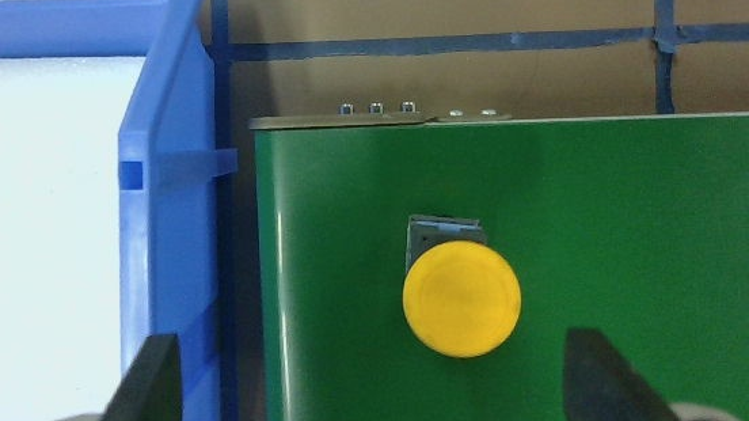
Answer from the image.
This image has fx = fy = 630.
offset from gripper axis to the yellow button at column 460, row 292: 1.8 inches to the right and 0.9 inches down.
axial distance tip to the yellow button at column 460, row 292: 3.8 inches.
